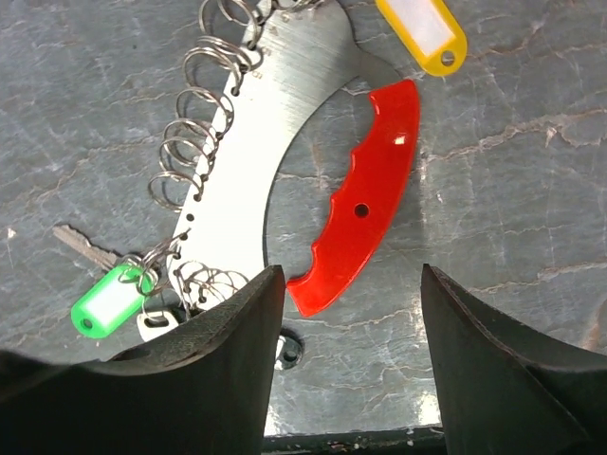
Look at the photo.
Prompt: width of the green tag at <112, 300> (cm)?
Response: 2.2 cm.

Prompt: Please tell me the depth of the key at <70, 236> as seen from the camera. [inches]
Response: 7.5 in.

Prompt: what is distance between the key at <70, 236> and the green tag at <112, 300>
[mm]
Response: 36 mm.

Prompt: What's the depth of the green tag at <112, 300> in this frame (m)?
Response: 0.199 m.

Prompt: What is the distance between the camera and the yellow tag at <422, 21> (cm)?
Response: 16.8 cm.

